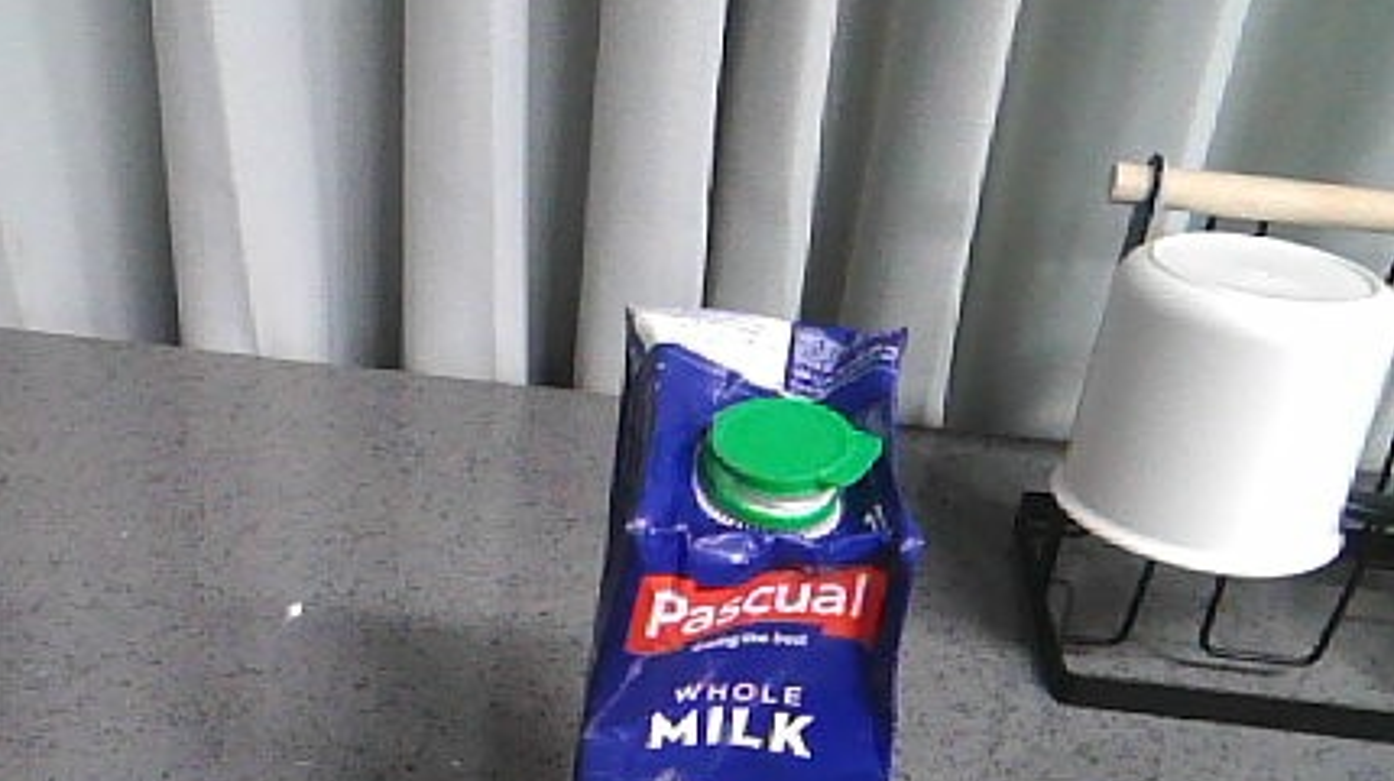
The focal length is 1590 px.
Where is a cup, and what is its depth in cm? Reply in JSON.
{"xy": [1243, 358], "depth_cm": 48.5}
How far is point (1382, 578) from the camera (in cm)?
65.7
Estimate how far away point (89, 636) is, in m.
0.573
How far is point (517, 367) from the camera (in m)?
0.759
